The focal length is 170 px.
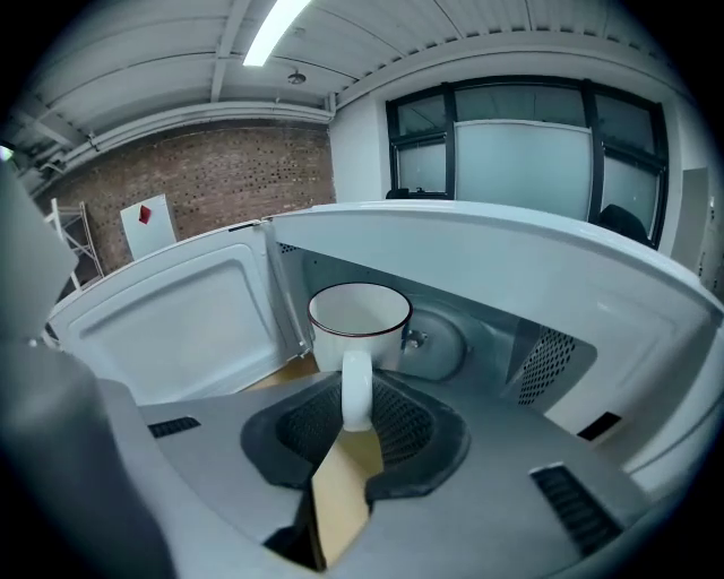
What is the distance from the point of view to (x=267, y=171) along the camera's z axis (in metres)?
2.208

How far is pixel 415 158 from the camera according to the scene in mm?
2130

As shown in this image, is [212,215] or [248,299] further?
[212,215]

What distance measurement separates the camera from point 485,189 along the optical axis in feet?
5.491

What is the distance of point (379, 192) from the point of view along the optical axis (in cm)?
247.5

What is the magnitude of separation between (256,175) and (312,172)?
1.025 meters

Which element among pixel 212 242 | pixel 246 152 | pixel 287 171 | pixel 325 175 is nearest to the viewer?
pixel 212 242

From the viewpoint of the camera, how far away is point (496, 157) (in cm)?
141.1

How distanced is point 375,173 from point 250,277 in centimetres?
281.7

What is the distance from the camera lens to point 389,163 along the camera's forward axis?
2339 millimetres

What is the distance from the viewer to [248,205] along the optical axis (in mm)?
2204

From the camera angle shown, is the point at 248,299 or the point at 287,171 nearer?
the point at 248,299

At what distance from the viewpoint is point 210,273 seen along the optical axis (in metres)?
0.186

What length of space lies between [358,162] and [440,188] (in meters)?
1.417

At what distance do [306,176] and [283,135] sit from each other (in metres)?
0.825

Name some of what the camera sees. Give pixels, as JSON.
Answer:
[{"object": "turntable", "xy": [447, 340]}, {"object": "microwave", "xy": [543, 282]}, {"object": "cup", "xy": [359, 323]}]

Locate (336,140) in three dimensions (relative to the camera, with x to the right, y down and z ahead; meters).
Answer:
(-0.400, -2.700, 2.558)

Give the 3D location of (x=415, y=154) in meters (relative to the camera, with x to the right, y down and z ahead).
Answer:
(0.855, -1.987, 2.097)
